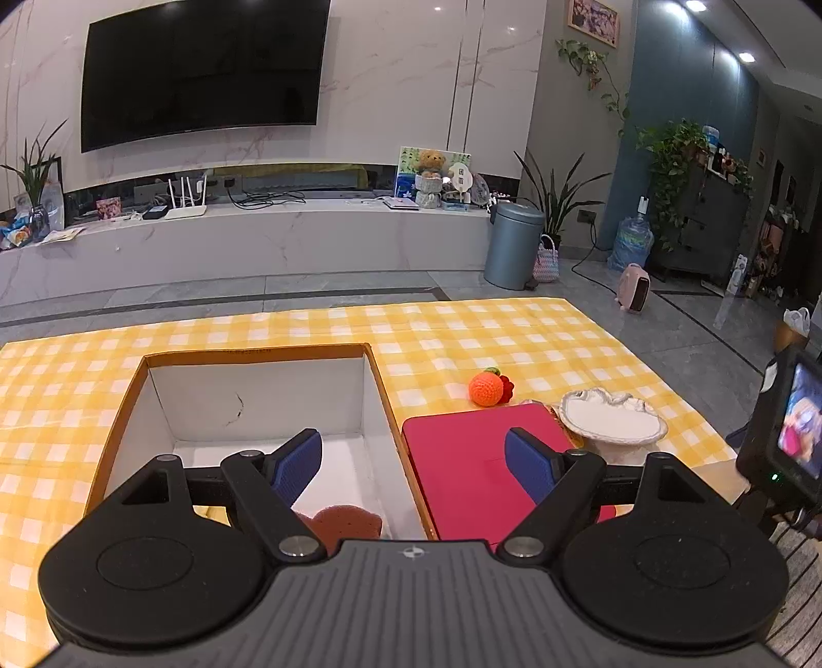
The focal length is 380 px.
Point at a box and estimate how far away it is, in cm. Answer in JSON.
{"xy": [204, 407], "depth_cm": 31.8}
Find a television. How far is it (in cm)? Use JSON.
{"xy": [181, 66], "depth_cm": 108.9}
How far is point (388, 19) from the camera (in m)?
1.323
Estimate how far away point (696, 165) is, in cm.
195.4
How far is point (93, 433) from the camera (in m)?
0.311
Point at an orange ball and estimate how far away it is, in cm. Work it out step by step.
Position in the image: (486, 386)
Edge pixels: (471, 380), (501, 398)
Span in pixels = √((501 − 471)² + (398 − 380)²) = 35 px
Actual span ≈ 4.1 cm
Distance from the camera = focal length × actual span ÷ span in pixels = 380 × 4.1 ÷ 35 = 44.5 cm
